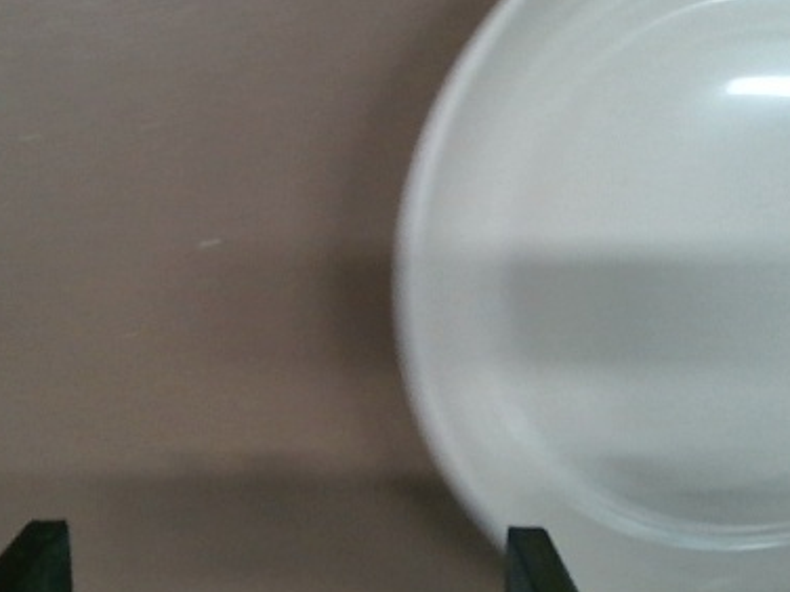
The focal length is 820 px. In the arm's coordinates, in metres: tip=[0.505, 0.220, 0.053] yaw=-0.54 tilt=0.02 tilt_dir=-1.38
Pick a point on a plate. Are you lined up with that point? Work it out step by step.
Plate: pixel (704, 145)
Going straight down, the gripper lands at: (302, 442)
Gap right in the picture ≈ 0.105 m
Gap up in the picture ≈ 0.080 m
Picture right, in the arm's axes = (cos(yaw), sin(yaw)) = (cos(-0.54), sin(-0.54)) = (0.858, -0.514)
Picture up, in the arm's axes = (-sin(yaw), cos(yaw)) = (0.514, 0.858)
Move = gap right × picture right + gap up × picture up = 0.105 × (0.858, -0.514) + 0.080 × (0.514, 0.858) = (0.131, 0.015) m
Goal = tip + move = (0.505, 0.220) + (0.131, 0.015) = (0.636, 0.235) m
Distance to move = √(0.131² + 0.015²) = 0.132 m
Lined up (within 0.02 m)? 0.132 ≥ 0.02, so no
